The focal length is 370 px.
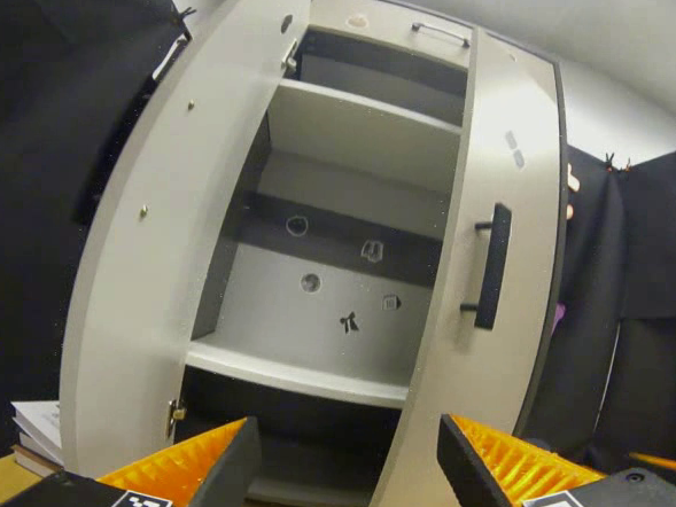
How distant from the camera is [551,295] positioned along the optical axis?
0.476m

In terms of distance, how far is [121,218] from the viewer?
0.191m

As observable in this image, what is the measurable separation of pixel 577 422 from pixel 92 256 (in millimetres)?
1341

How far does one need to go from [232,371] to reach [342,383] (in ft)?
0.505

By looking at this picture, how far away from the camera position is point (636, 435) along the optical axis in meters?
0.701

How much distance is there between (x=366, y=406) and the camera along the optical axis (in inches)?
26.79

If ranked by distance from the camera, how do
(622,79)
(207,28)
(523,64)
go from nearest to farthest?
(207,28), (523,64), (622,79)

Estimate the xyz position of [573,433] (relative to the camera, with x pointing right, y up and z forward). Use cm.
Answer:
(77.8, -68.0, 89.8)

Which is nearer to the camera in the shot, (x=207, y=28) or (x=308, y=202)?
(x=207, y=28)

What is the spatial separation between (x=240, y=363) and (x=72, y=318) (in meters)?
0.317

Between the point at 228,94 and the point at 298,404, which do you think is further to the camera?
the point at 298,404

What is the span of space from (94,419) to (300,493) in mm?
370

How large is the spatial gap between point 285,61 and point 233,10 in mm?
261

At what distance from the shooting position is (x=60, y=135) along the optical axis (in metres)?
0.625

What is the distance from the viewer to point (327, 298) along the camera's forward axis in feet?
2.322

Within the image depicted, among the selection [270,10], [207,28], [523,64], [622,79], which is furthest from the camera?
[622,79]

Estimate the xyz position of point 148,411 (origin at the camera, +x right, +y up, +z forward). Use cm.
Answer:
(-18.3, -17.0, 28.8)

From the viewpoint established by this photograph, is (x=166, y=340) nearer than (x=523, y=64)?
Yes

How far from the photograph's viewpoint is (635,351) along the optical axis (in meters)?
0.853

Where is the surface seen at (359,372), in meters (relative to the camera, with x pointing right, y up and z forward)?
(0.043, -0.272, 0.704)

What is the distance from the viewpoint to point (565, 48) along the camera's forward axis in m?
1.476

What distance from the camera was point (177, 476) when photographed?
0.296ft

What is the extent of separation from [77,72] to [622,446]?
1913mm
